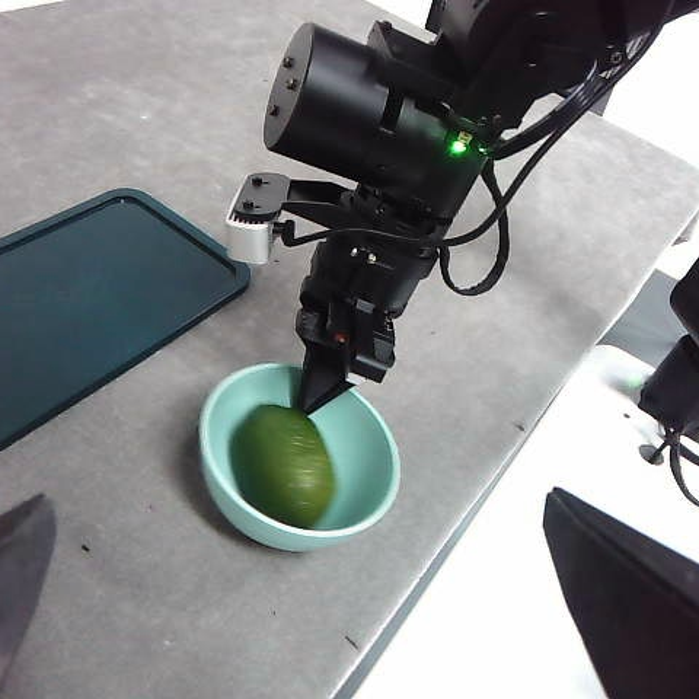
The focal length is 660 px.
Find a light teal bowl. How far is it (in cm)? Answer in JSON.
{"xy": [357, 437], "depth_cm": 41.9}
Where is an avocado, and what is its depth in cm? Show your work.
Pixel: (283, 469)
Opposite edges: (233, 466), (331, 466)
Size in pixels = 331 - 233 = 98 px
Actual size ≈ 5.9 cm
Depth = focal length × actual size / size in pixels = 660 × 5.9 / 98 = 39.7 cm
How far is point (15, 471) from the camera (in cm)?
40.3
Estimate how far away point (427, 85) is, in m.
0.32
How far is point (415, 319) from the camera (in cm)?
56.8
